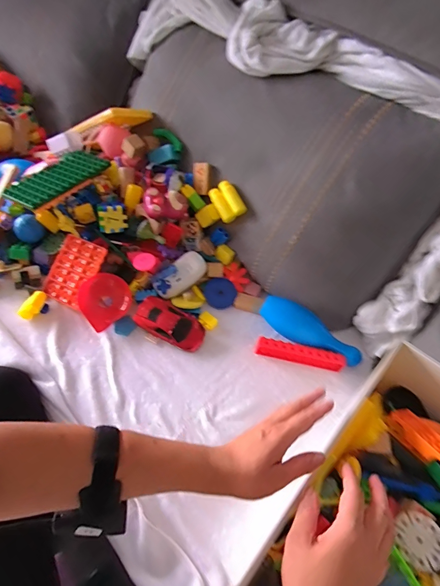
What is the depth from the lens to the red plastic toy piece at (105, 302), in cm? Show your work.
Edges: (82, 314), (126, 283)
True span across the view ≈ 10.0 cm
Span in the image = √((126 − 82)² + (314 − 283)²) = 54 px
Focal length ≈ 360 px
Distance = focal length × true span ÷ span in the image = 360 × 10.0 ÷ 54 = 66.7 cm
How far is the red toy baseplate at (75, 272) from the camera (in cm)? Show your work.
Edges: (89, 241), (59, 302)
True span across the view ≈ 13.0 cm
Span in the image = √((89 − 59)² + (302 − 241)²) = 68 px
Distance = focal length × true span ÷ span in the image = 360 × 13.0 ÷ 68 = 68.8 cm
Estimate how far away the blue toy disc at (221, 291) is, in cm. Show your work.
Edges: (202, 292), (237, 292)
True span across the view ≈ 7.0 cm
Span in the image = 237 − 202 = 35 px
Distance = focal length × true span ÷ span in the image = 360 × 7.0 ÷ 35 = 72.0 cm
